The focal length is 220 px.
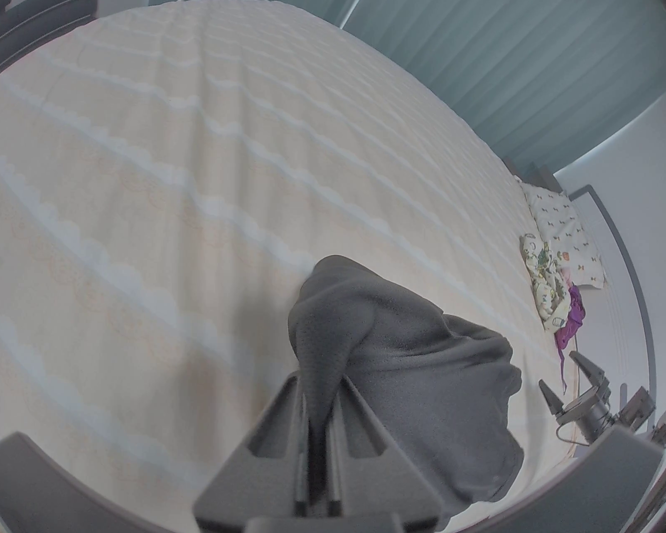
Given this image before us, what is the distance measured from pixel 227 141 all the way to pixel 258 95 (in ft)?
0.333

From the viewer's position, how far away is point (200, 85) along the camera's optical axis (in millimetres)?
161

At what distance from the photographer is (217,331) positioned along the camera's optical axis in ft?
0.356

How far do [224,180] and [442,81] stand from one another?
155.5 cm

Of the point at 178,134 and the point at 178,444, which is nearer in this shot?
the point at 178,444

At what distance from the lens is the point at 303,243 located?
16.0 cm

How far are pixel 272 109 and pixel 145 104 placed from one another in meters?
0.133

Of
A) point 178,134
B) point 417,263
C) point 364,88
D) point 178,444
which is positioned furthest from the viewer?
point 364,88

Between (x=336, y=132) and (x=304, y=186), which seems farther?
(x=336, y=132)

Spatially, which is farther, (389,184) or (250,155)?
(389,184)

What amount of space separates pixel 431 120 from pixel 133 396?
0.746 m

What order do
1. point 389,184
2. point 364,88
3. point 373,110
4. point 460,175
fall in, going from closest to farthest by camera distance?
point 389,184 → point 373,110 → point 364,88 → point 460,175

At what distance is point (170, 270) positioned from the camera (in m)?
0.106

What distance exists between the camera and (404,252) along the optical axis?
216 millimetres

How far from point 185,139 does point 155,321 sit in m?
0.142

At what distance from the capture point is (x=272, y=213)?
15.5 cm

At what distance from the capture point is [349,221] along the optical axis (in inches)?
7.58

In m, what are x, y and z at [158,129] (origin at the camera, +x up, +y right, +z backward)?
(0.115, -0.143, -0.126)

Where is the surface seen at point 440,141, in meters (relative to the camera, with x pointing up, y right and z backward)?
(0.303, 0.268, -0.456)

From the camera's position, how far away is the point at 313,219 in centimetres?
17.2

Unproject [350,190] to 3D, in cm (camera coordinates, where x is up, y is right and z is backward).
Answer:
(7.6, 1.8, -20.9)

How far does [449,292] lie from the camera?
23.5cm

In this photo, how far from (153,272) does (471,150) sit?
902 millimetres
